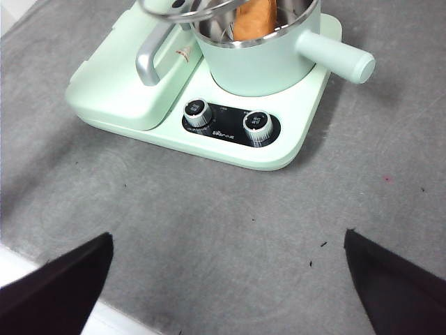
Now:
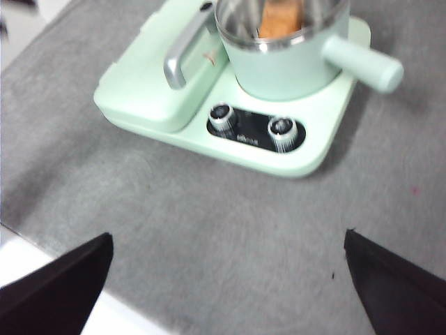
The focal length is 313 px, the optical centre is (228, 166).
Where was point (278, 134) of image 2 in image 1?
[253, 129]
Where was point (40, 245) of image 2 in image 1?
[13, 249]
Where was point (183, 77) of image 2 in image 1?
[156, 74]
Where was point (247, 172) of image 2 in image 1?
[225, 167]
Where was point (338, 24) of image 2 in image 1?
[310, 18]
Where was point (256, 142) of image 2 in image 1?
[231, 137]
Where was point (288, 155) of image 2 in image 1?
[264, 149]
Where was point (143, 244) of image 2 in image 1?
[121, 243]
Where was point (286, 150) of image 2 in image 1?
[262, 144]
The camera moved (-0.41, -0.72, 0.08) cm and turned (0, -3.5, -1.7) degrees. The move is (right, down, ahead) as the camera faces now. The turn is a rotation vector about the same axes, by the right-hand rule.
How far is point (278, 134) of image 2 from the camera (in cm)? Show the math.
Same point in image 1: (253, 129)
Lens distortion: small
Without the rotation = (253, 129) rotated by (0, 3.5, 1.7) degrees = (273, 130)
Disparity in x = 273 - 278 = -5 px, too small to triangulate
Estimated depth ≈ 36.2 cm
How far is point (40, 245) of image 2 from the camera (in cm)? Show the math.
Same point in image 1: (13, 249)
Lens distortion: small
Without the rotation = (13, 249) rotated by (0, 3.5, 1.7) degrees = (38, 240)
Disparity in y = 240 - 245 = -5 px, too small to triangulate
Estimated depth ≈ 47.2 cm
